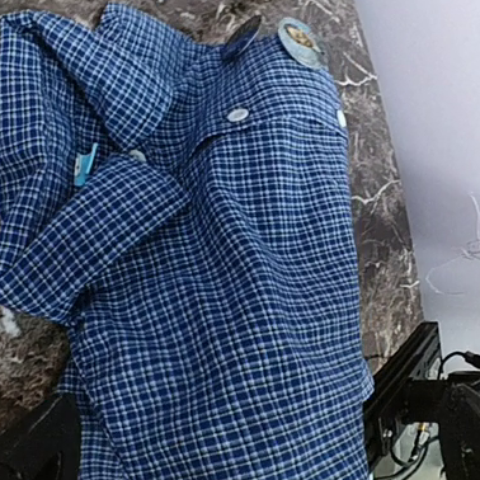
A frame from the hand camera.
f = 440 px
[INFO] the garment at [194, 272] sideways distance from gripper (centimetres; use signs: + is right): -2.6
[INFO] remaining fingertip advance to the garment (centimetres): 11.6
